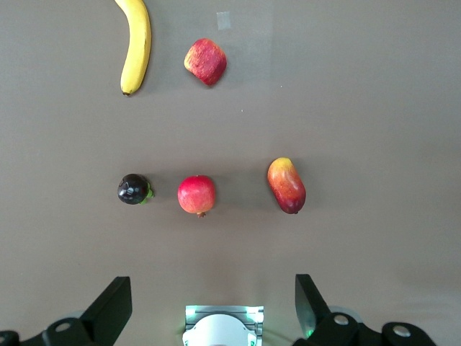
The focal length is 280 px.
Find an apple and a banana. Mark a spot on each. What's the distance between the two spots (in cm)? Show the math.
Apple: at (204, 62), depth ≈ 48.5 cm
Banana: at (137, 47), depth ≈ 50.0 cm
Gap across the image ≈ 12.7 cm
Depth gap = 50.0 - 48.5 = 1.5 cm
Total distance = sqrt(gap across the image^2 + depth gap^2) = sqrt(12.7^2 + 1.5^2) = 12.8 cm
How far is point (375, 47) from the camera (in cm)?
52.9
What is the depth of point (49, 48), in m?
0.527
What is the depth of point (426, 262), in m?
0.662
